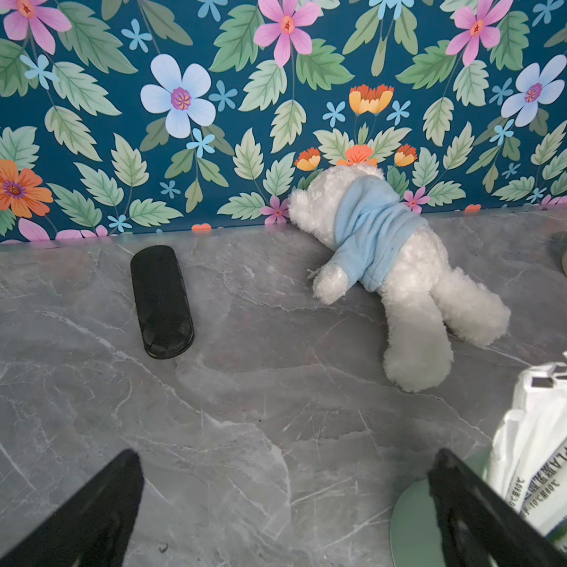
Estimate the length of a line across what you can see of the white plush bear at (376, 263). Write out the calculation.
Real size ~ 25.6 cm
Endpoints: (307, 187), (450, 344)
Size in the image = sqrt((450 - 307)**2 + (344 - 187)**2) = 212 px
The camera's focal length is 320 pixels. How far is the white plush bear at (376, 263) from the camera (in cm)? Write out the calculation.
Depth = focal length * real size / size in the image = 320 * 25.6 / 212 = 38.6 cm
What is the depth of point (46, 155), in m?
0.411
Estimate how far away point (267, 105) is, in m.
0.410
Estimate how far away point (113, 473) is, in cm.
8.2
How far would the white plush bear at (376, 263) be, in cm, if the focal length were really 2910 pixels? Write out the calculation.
Depth = focal length * real size / size in the image = 2910 * 25.6 / 212 = 351.4 cm
